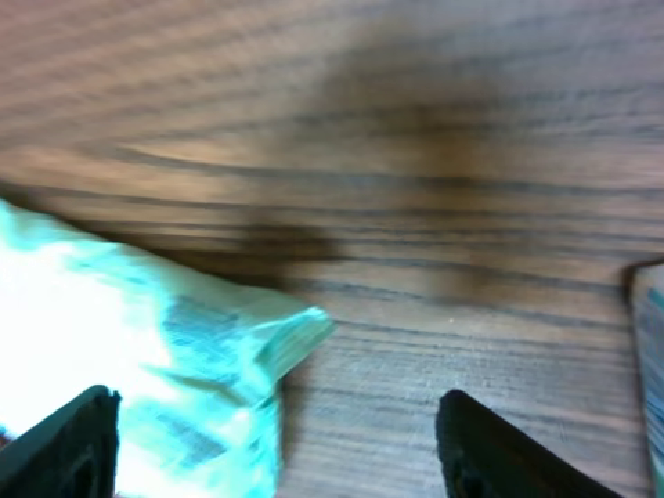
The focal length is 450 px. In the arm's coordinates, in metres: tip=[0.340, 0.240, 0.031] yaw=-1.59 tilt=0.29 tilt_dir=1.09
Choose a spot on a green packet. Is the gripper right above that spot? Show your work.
Green packet: pixel (76, 313)
Where the gripper would land: (313, 354)
Offset right in the picture ≈ -0.067 m
Offset up in the picture ≈ 0.005 m
Picture right, in the arm's axes = (cos(yaw), sin(yaw)) = (cos(-1.59), sin(-1.59)) = (-0.019, -1.000)
Picture up, in the arm's axes = (-sin(yaw), cos(yaw)) = (1.000, -0.019)
Move = offset right × picture right + offset up × picture up = -0.067 × (-0.019, -1.000) + 0.005 × (1.000, -0.019) = (0.006, 0.067) m
New position = tip + move = (0.340, 0.240) + (0.006, 0.067) = (0.346, 0.307) m
Distance to move = √(0.006² + 0.067²) = 0.067 m
Lined up (within 0.02 m)? 0.067 ≥ 0.02, so no
